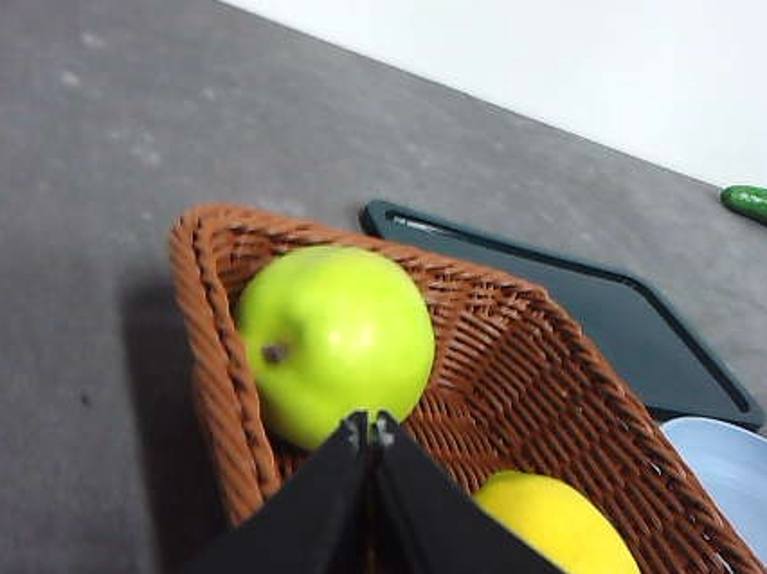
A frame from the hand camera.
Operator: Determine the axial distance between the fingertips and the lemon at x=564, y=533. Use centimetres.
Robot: Estimated 8.8 centimetres.
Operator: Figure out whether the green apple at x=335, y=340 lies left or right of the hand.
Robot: Confirmed: left.
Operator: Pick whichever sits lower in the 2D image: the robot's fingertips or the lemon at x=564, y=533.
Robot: The lemon at x=564, y=533 is lower in the 2D image.
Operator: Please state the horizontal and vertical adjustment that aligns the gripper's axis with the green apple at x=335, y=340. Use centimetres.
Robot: Move the gripper 1.1 centimetres to the left and 3.9 centimetres down.
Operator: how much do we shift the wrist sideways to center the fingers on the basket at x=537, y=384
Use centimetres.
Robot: Around 7.7 centimetres to the right.
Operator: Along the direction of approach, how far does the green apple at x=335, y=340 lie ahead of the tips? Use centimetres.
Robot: 12.2 centimetres or so.
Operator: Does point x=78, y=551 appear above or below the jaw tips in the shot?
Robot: In the shot, point x=78, y=551 is below the jaw tips.
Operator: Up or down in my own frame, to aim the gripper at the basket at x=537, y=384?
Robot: For pointing at the basket at x=537, y=384, the required vertical shift in gripper coordinates is down.
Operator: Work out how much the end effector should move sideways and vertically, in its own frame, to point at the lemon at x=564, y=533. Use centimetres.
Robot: Aligning the claw with the lemon at x=564, y=533 in gripper coordinates takes 5.8 centimetres to the right and 8.7 centimetres down.
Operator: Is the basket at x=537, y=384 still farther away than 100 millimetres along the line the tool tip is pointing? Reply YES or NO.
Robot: YES.
